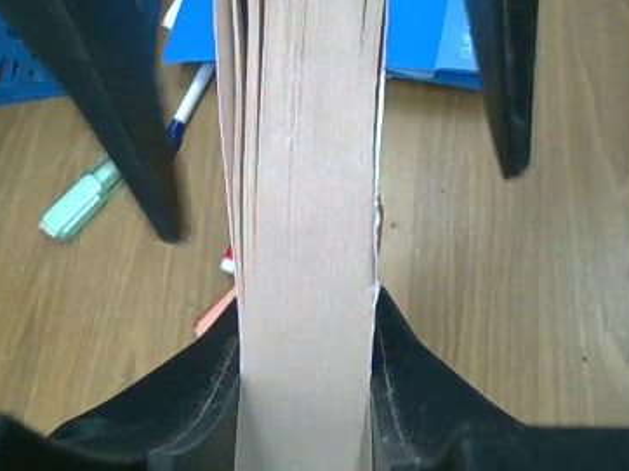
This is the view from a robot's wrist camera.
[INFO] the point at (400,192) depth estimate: 17.4 in
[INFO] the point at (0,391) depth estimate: 18.0 in
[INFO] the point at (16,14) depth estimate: 4.6 in
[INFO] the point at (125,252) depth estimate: 18.6 in
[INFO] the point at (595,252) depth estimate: 15.7 in
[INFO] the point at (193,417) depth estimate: 3.1 in
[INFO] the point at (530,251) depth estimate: 16.1 in
